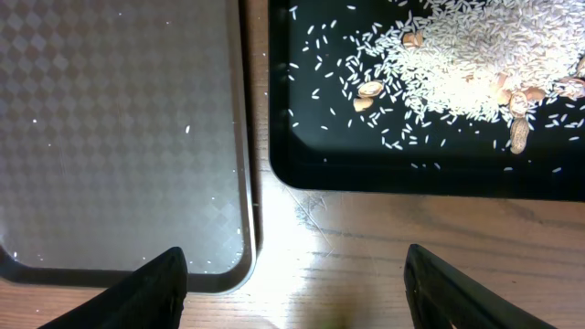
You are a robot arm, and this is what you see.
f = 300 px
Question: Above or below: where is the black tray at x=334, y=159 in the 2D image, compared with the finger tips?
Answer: In the 2D image, the black tray at x=334, y=159 is above the finger tips.

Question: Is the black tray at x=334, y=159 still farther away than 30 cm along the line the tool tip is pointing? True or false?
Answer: false

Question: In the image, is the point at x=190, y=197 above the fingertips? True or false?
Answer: True.

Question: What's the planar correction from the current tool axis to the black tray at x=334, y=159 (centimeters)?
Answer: It's 3.7 cm to the right and 3.2 cm down.

